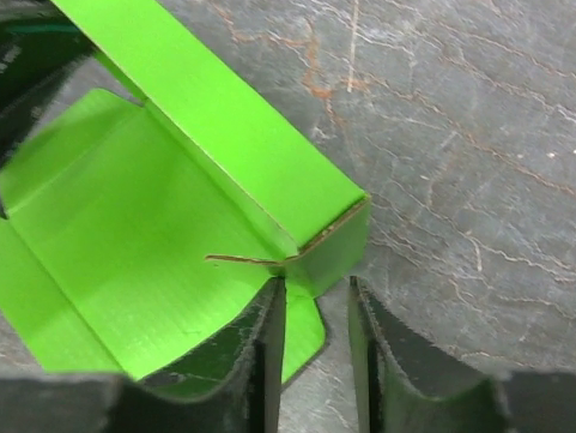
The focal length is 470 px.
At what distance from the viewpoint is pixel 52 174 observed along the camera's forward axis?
0.225m

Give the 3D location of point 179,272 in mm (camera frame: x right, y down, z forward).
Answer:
(-47, 24, 206)

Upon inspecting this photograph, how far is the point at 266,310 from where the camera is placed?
116 millimetres

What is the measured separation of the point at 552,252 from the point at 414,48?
0.351ft

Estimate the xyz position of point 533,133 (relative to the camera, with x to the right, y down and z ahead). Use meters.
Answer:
(0.105, -0.035, 0.193)

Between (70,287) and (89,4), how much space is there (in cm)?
12.1

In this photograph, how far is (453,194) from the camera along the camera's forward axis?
19.3 centimetres

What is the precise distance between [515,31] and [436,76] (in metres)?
0.041

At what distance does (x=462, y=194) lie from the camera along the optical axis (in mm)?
193

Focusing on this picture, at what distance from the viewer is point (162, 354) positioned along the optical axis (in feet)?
0.649

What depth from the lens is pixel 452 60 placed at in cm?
20.6

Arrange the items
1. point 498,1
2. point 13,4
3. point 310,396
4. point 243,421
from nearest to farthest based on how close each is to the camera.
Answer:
1. point 243,421
2. point 13,4
3. point 310,396
4. point 498,1

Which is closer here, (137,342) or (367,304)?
(367,304)

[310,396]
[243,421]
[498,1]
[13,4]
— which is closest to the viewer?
[243,421]

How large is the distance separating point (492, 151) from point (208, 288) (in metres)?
0.134

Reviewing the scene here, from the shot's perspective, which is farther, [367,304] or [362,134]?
[362,134]

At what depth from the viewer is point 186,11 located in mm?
235

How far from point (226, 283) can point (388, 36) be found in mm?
133

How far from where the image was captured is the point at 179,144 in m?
0.219

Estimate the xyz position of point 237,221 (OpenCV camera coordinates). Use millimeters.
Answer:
(-22, 2, 206)

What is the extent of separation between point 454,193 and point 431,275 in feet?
0.118

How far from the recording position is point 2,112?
0.170m

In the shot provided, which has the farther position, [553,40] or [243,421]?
[553,40]
